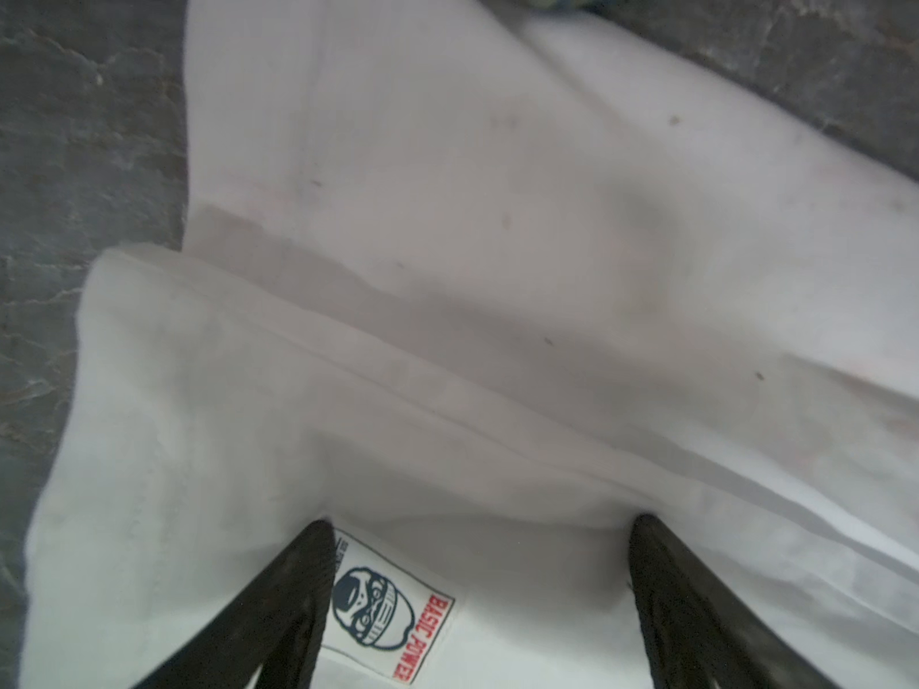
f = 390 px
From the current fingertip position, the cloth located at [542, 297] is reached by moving 0.7 inches to the right, 2.0 inches up and 1.2 inches forward.
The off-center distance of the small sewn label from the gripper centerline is 1.0 inches to the left.
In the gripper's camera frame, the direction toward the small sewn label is down.
